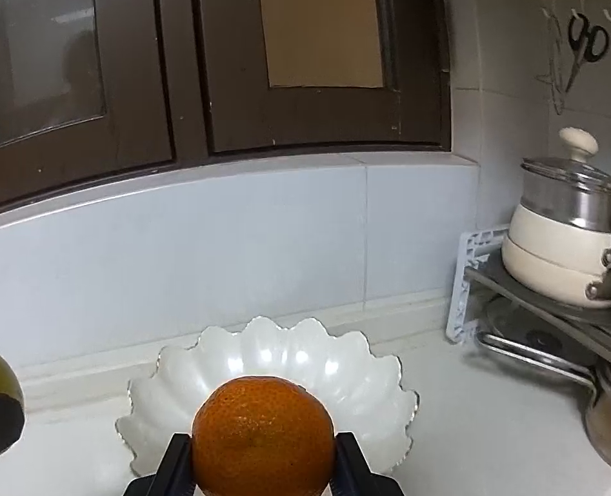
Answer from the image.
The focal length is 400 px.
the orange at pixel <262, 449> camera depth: 9.2 cm
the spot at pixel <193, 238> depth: 43.6 cm
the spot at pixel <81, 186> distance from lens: 43.1 cm
